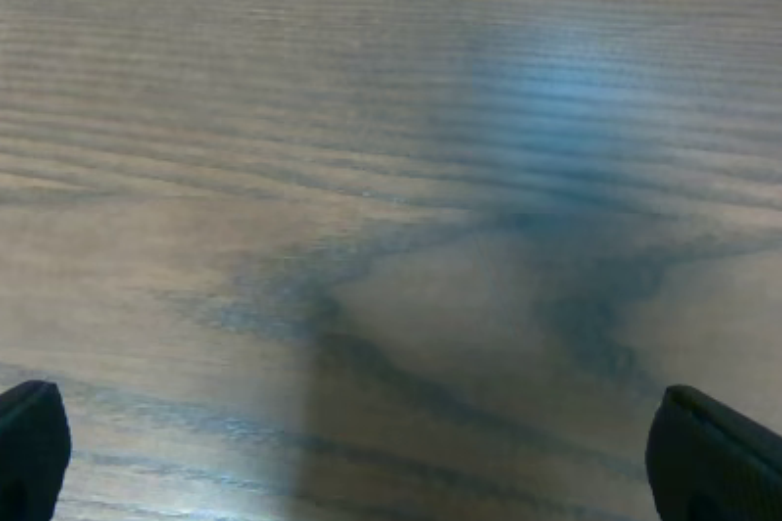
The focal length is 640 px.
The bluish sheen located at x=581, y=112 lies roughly 16.0 cm from the fingertips.
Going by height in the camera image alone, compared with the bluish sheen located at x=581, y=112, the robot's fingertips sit lower.
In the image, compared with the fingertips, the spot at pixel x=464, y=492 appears lower.
